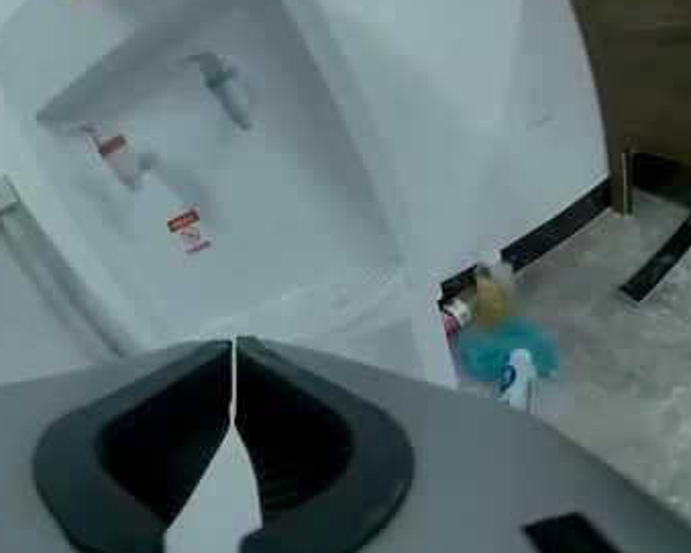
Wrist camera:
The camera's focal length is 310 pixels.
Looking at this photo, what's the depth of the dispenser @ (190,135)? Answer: 22.4cm.
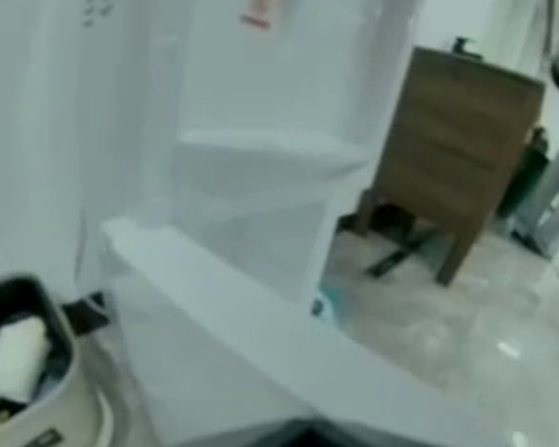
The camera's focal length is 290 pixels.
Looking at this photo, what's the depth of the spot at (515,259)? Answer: 131.6cm.
